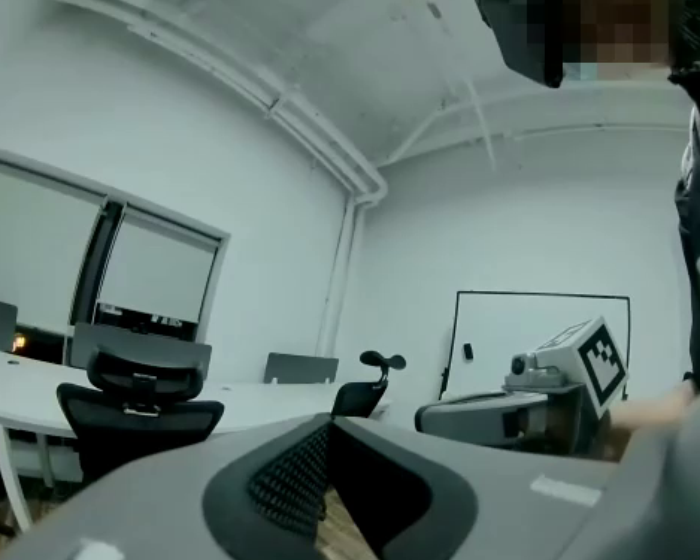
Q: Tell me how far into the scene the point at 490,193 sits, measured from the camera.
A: Approximately 2.05 metres.
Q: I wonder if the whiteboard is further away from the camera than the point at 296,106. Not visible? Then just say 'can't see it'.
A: No.
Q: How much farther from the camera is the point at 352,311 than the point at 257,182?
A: Approximately 0.66 metres.
